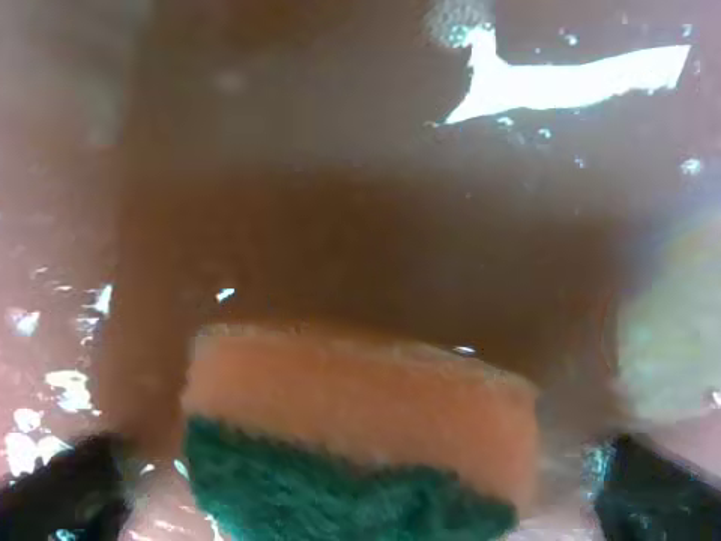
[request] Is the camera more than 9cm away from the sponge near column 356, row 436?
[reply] No
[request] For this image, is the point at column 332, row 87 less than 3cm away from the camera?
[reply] No
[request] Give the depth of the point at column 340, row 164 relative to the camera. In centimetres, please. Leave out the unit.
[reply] 6.2
